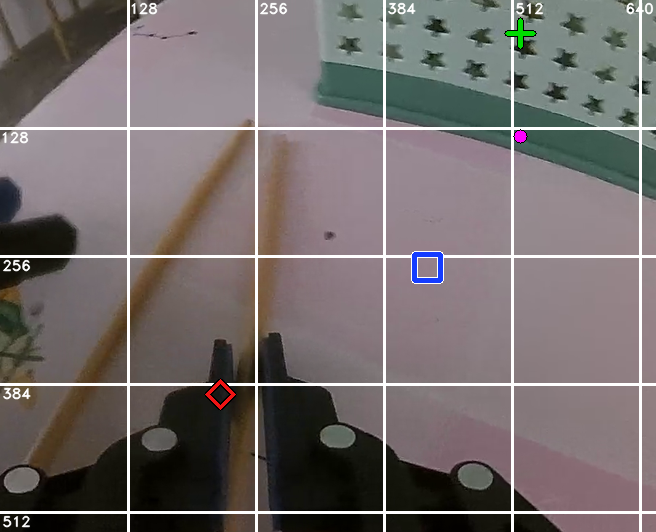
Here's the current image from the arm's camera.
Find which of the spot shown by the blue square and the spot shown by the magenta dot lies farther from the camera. the spot shown by the magenta dot
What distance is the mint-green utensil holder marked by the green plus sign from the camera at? 148 mm
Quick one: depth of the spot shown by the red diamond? 93 mm
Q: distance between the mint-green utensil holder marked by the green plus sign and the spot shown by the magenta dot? 49 mm
